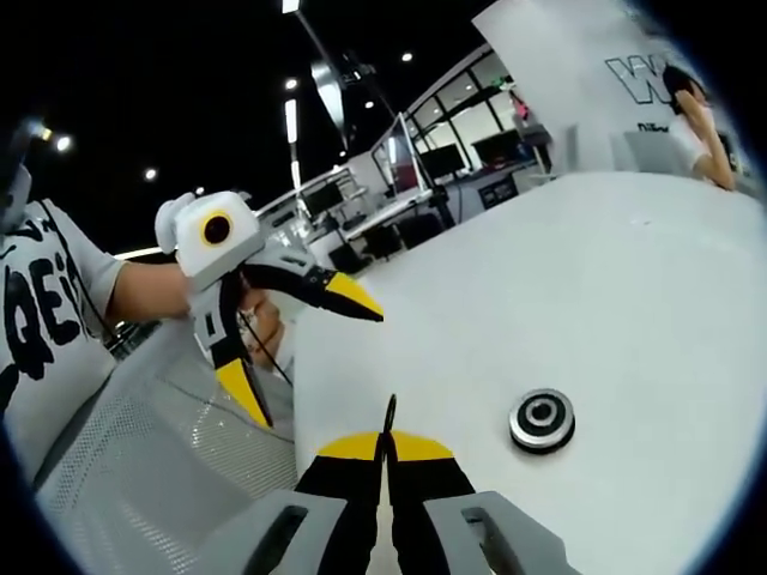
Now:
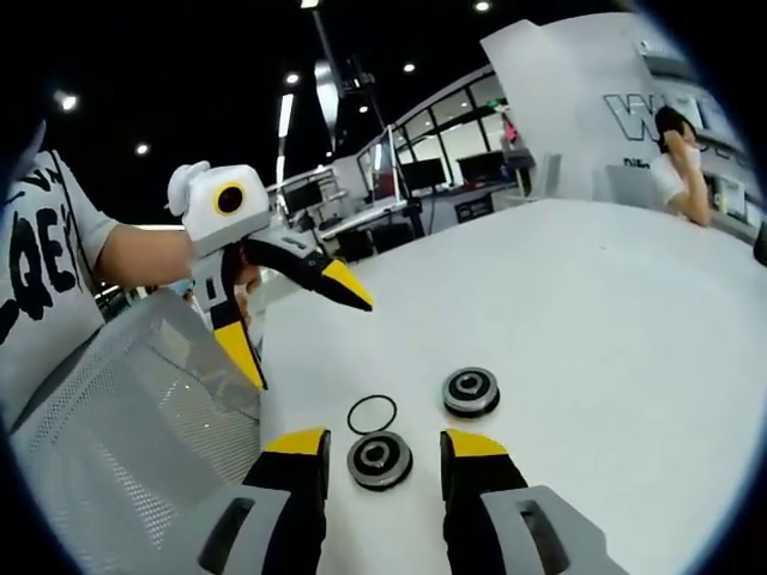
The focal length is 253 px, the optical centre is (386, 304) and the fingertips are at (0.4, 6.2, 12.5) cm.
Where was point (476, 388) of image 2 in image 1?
[550, 419]
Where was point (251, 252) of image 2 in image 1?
[251, 275]
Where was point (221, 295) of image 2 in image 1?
[220, 331]
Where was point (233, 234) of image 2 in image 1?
[227, 263]
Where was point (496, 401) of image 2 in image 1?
[572, 431]
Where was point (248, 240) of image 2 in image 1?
[246, 265]
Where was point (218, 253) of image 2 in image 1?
[216, 285]
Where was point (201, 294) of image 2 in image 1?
[202, 330]
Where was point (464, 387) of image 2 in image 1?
[536, 418]
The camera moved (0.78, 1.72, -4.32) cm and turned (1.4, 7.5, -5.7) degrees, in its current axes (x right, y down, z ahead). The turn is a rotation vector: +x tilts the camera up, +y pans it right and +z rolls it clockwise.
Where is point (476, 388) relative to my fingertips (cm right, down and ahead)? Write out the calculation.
Same point in image 1: (550, 419)
Lens distortion: too large to triangulate
Depth by eye ≈ 16.5 cm
Right of the camera ≈ 6.4 cm
Down from the camera ≈ 6.0 cm
Offset = (right, down, depth) - fingertips = (6.4, 6.0, 16.5) - (0.4, 6.2, 12.5) = (6.0, -0.2, 4.0) cm
Would the fingertips close on that exact spot? no
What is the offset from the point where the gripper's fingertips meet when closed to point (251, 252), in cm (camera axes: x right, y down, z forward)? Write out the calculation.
Same point in image 1: (251, 275)
Lens distortion: too large to triangulate
Depth by eye ≈ 20.7 cm
Right of the camera ≈ -12.5 cm
Down from the camera ≈ -4.9 cm
Offset = (right, down, depth) - fingertips = (-12.5, -4.9, 20.7) - (0.4, 6.2, 12.5) = (-12.9, -11.1, 8.2) cm
Would the fingertips close on that exact spot? no
